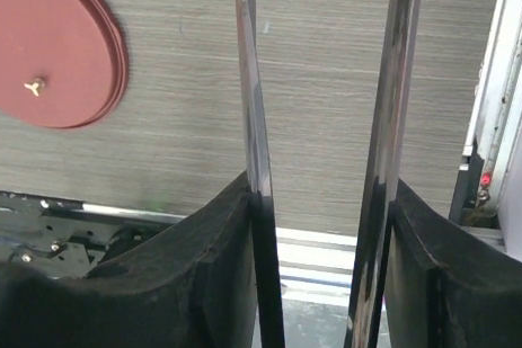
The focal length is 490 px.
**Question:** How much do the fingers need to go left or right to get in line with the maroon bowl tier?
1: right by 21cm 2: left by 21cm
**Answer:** 2

